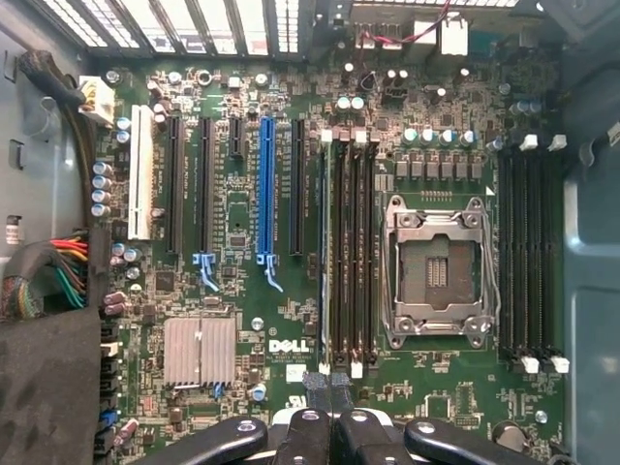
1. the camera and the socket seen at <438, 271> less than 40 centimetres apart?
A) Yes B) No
A
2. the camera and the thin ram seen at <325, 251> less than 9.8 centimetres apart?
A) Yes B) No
B
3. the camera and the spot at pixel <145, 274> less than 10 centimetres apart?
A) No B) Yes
A
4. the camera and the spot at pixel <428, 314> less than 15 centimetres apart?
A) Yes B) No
B
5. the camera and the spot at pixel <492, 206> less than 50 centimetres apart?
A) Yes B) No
A
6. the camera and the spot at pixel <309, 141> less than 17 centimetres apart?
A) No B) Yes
A
